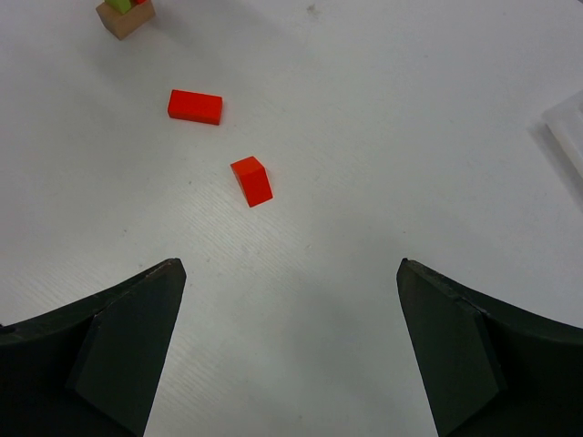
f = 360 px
Operator: For a viewer looking at a mirror reflection of this photo, which item sits on the left-hand side, the red block at 250,172 or the tan block at 118,23?
(A) the red block
(B) the tan block
Robot: (A)
Operator: For the longest reach from an image edge to the tan block at 118,23, should the arm enter from the right or left edge?
(A) left
(B) right
Robot: (B)
Operator: If the image is read out row by row starting from the top, is the red block at 250,172 reached before the tan block at 118,23?
(A) no
(B) yes
Robot: (A)
Operator: In pixel coordinates with the origin at the top-left and y increasing downward, which has the smaller y value: the red block at 250,172 or the tan block at 118,23?
(A) the red block
(B) the tan block
Robot: (B)
